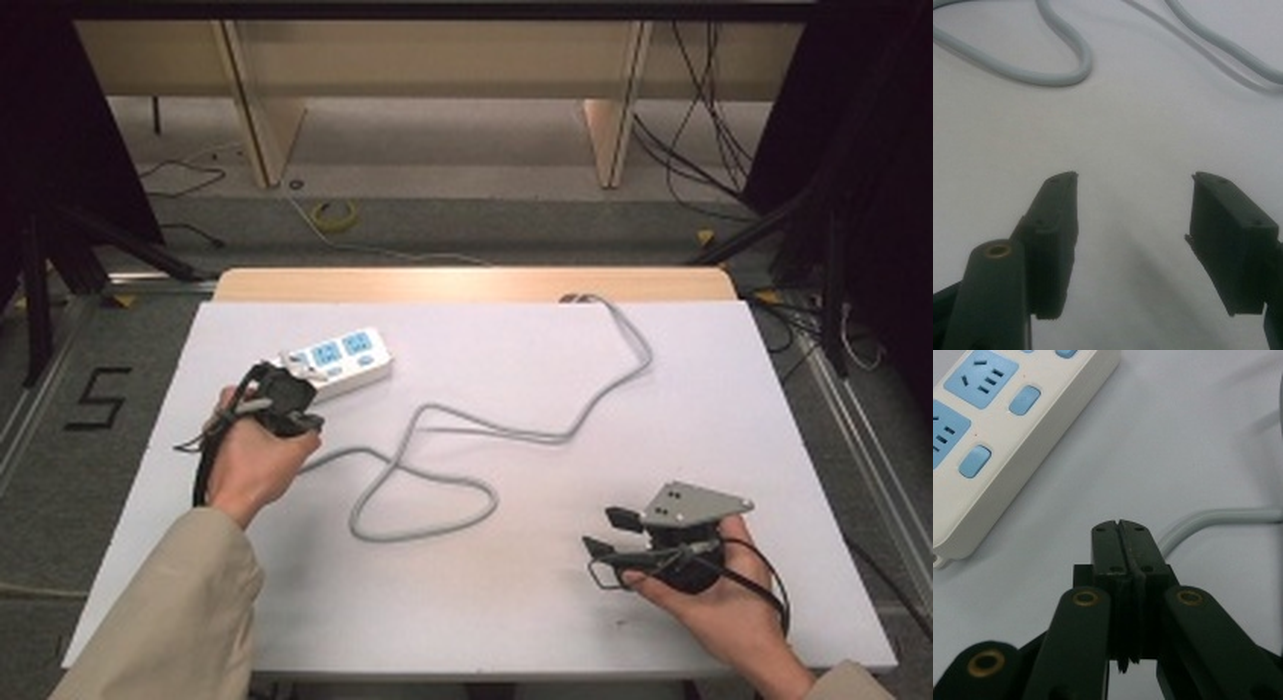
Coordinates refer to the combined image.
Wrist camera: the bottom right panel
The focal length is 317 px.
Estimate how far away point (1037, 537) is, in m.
0.176
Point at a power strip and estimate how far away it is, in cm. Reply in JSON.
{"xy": [987, 438], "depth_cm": 16.3}
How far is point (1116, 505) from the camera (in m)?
0.175
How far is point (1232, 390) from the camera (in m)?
0.185
